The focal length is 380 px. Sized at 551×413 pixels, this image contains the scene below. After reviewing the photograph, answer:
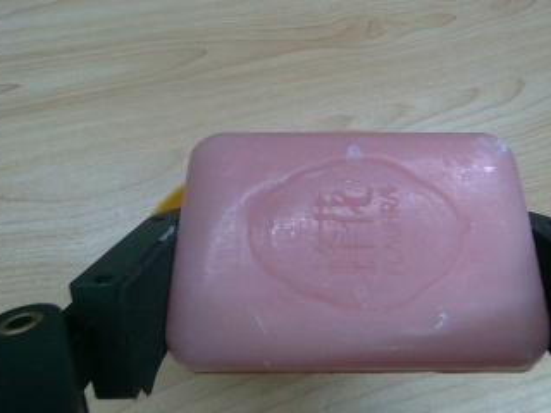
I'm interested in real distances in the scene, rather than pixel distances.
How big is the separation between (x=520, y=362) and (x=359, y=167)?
51mm

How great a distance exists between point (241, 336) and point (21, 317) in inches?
1.47

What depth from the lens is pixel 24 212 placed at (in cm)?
18.6

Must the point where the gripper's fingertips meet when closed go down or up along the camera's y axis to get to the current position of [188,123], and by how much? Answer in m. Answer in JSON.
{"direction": "up", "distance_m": 0.052}

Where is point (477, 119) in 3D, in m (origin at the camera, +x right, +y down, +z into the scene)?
(0.119, -0.051, 0.209)

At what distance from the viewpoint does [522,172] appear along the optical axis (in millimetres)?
198

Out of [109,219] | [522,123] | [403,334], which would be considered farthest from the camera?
[522,123]

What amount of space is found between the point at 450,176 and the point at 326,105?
140mm

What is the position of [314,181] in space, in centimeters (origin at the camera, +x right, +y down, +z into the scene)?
(0.9, -0.5, 8.1)

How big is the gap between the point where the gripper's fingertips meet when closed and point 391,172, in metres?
0.04

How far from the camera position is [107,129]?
0.20 meters

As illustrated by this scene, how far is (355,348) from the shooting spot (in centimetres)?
7.0

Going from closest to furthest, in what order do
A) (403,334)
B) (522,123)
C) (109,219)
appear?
1. (403,334)
2. (109,219)
3. (522,123)

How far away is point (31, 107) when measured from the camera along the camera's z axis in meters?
0.20

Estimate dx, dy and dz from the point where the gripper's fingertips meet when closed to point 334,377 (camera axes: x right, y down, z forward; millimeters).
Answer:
(6, 68, 50)

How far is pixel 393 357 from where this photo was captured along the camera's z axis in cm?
6.9

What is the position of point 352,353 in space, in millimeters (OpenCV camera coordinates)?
(15, 28, 70)

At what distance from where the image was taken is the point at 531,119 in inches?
8.29

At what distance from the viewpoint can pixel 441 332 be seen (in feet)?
0.23

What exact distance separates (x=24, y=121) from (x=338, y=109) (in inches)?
6.41

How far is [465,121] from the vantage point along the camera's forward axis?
0.21 metres

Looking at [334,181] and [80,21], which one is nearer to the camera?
[334,181]

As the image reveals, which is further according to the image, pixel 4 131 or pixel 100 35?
pixel 100 35

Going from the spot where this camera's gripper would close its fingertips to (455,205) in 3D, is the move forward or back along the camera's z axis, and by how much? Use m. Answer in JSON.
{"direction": "back", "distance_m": 0.035}

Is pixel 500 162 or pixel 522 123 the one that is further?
pixel 522 123

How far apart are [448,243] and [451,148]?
0.02 meters
